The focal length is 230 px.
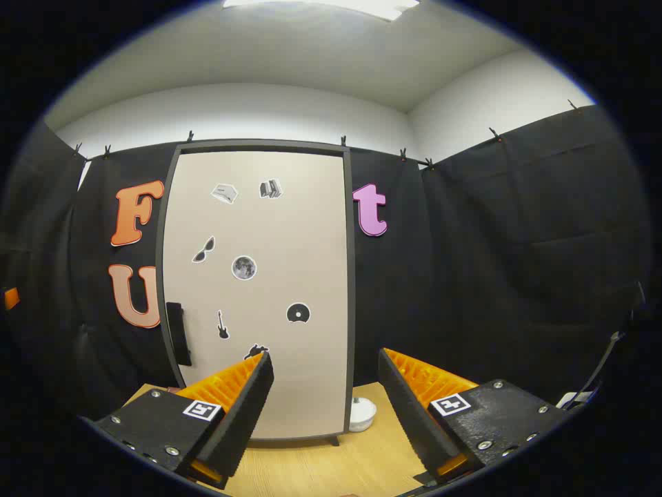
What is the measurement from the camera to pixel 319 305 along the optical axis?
15.94 inches

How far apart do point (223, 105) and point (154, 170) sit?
2.521 feet

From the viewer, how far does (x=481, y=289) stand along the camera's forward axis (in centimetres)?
84.9

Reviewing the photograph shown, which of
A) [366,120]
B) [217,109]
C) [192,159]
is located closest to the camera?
[192,159]

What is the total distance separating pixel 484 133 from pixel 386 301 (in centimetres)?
140.1

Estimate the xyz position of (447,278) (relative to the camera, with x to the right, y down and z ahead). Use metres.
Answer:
(0.619, 0.176, 1.041)

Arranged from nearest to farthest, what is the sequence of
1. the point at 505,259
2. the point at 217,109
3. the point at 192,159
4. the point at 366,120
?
the point at 192,159
the point at 505,259
the point at 217,109
the point at 366,120

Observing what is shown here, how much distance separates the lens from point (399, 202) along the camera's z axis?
1096 mm

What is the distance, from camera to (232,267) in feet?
1.172

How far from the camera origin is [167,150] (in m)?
0.744

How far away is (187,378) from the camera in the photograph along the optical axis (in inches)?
11.40

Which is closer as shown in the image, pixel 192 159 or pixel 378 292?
pixel 192 159

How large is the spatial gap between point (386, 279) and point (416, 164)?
81.4 cm

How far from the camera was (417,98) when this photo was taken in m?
1.465

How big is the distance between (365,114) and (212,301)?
72.85 inches

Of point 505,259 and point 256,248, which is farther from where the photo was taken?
point 505,259

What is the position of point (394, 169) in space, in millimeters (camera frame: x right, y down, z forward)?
(360, -502, 1123)

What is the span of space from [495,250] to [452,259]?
26.4 centimetres

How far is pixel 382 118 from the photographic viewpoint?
1.557m

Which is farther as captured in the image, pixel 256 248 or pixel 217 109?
pixel 217 109

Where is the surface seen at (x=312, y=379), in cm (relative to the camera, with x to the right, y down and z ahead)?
(-3.5, 31.1, 38.1)

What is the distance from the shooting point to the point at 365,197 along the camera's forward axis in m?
1.031

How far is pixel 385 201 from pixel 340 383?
935 mm
